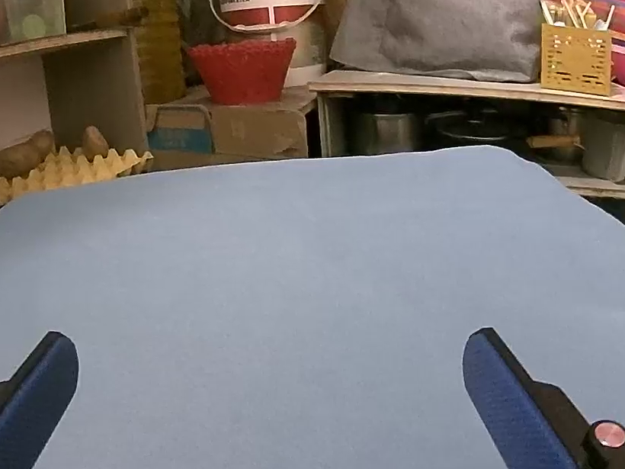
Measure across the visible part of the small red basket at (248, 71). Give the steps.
True size ~ 18.1 cm
Opposite edges: (199, 74), (287, 69)
Size in pixels = sqrt((287 - 199)**2 + (74 - 69)**2) = 88 px
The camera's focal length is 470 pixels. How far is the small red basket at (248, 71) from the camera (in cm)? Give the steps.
Distance = focal length * true size / size in pixels = 470 * 18.1 / 88 = 96.7 cm
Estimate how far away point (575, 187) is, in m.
0.84
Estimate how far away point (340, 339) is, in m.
0.29
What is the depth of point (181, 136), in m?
0.95
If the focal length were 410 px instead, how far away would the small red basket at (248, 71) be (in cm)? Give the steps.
Distance = focal length * true size / size in pixels = 410 * 18.1 / 88 = 84.3 cm
